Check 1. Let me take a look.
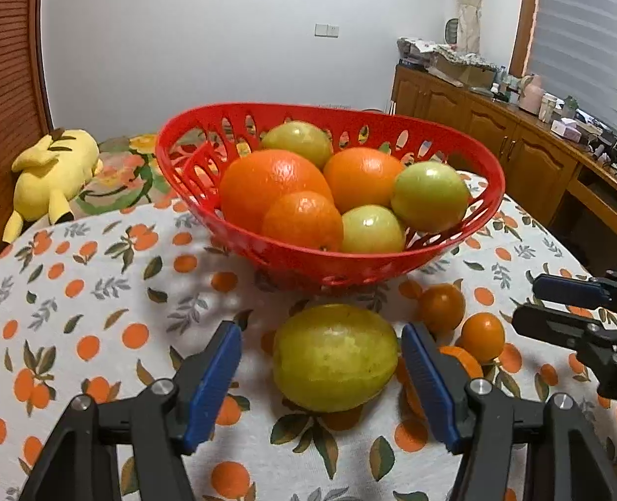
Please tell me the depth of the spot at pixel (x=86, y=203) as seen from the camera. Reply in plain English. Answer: Seen from the camera, the spot at pixel (x=86, y=203) lies at a depth of 0.669m.
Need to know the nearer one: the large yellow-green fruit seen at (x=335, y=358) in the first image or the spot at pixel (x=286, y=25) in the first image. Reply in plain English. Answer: Of the large yellow-green fruit seen at (x=335, y=358) in the first image and the spot at pixel (x=286, y=25) in the first image, nearest the camera position is the large yellow-green fruit seen at (x=335, y=358) in the first image.
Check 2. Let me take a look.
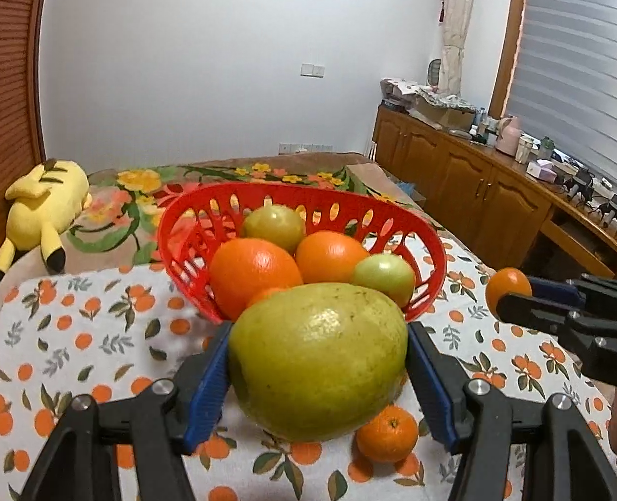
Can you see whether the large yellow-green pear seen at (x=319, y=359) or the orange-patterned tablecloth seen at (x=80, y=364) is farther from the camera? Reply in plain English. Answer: Given the large yellow-green pear seen at (x=319, y=359) and the orange-patterned tablecloth seen at (x=80, y=364), the farther one from the lens is the orange-patterned tablecloth.
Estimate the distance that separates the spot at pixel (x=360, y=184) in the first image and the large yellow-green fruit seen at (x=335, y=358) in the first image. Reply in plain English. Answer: distance from the spot at pixel (x=360, y=184) in the first image to the large yellow-green fruit seen at (x=335, y=358) in the first image is roughly 0.135m
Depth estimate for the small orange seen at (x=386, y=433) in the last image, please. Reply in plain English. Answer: The distance from the camera to the small orange seen at (x=386, y=433) in the last image is 0.177m.
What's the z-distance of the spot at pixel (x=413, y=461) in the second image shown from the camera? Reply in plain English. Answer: The image puts the spot at pixel (x=413, y=461) in the second image shown at a depth of 0.188m.
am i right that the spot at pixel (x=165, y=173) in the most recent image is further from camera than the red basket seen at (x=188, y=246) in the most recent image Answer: Yes
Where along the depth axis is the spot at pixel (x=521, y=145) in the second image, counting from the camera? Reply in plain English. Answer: From the lens, the spot at pixel (x=521, y=145) in the second image is about 1.334m away.
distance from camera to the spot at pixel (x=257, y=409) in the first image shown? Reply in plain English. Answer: Looking through the camera, the spot at pixel (x=257, y=409) in the first image shown is about 0.155m away.
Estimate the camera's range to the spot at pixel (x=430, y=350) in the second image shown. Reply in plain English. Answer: The spot at pixel (x=430, y=350) in the second image shown appears at a camera distance of 0.093m.
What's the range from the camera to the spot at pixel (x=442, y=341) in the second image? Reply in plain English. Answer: In camera coordinates, the spot at pixel (x=442, y=341) in the second image has a depth of 0.299m.
